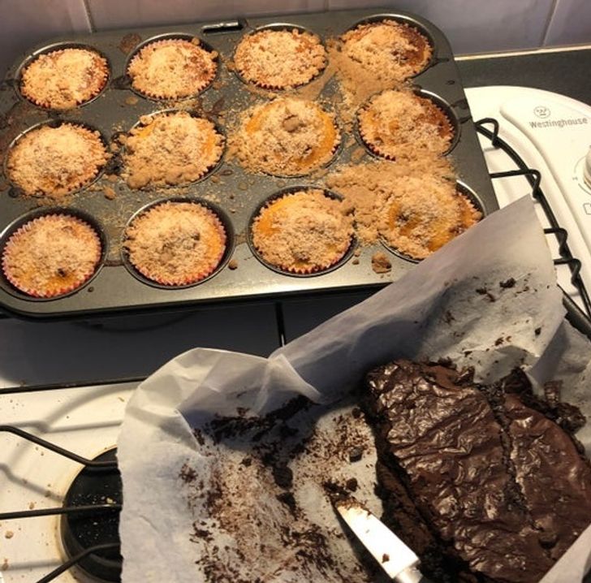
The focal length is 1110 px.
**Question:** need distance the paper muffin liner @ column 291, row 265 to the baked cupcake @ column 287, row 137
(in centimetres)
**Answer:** Approximately 9.9 centimetres.

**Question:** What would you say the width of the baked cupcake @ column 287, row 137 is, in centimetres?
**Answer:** Approximately 7.1 centimetres.

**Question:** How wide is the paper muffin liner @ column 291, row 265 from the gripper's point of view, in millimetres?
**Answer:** Approximately 58 millimetres.

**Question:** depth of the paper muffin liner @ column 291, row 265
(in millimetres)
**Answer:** Approximately 715 millimetres.

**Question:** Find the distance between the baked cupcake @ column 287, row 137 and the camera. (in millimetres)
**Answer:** Approximately 759 millimetres.

